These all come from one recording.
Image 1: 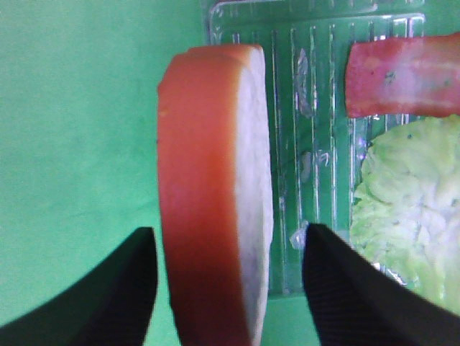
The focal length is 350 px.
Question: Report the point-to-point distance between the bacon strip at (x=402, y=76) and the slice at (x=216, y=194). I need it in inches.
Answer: 7.0

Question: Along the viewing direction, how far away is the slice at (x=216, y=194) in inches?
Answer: 3.0

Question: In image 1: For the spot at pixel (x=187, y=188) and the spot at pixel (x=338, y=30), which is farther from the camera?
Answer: spot at pixel (x=338, y=30)

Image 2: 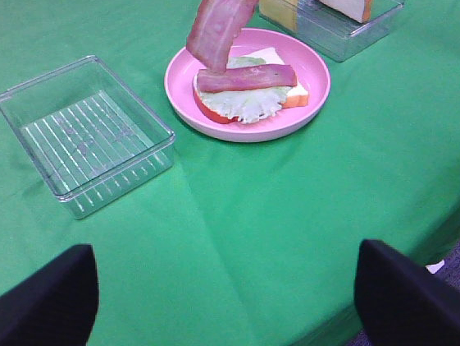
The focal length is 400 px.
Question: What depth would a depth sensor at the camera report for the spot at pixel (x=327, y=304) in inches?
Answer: 14.3

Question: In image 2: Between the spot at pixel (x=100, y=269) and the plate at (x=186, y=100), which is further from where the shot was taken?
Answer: plate at (x=186, y=100)

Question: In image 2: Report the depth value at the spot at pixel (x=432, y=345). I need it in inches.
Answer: 3.3

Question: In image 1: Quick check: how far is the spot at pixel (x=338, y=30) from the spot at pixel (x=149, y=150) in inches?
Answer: 5.1

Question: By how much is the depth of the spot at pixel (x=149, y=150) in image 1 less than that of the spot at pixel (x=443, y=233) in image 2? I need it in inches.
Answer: 9.2

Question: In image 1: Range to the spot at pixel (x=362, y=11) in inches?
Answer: 7.9

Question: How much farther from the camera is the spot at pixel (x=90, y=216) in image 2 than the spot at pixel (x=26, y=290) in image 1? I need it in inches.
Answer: 7.6

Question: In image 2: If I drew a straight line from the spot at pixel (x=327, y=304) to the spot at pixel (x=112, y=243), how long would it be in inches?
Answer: 8.3

